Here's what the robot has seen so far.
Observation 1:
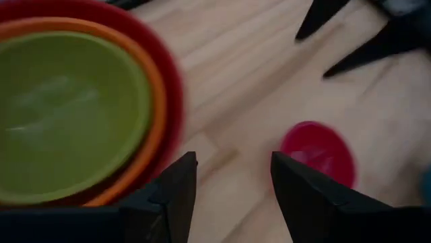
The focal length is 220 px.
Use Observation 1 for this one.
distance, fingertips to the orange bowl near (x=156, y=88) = 17 cm
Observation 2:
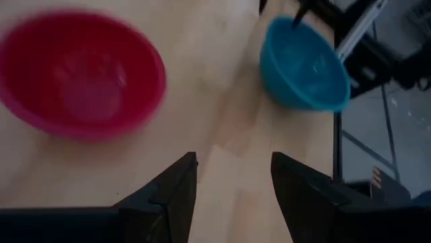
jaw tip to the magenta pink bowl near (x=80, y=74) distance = 18 cm
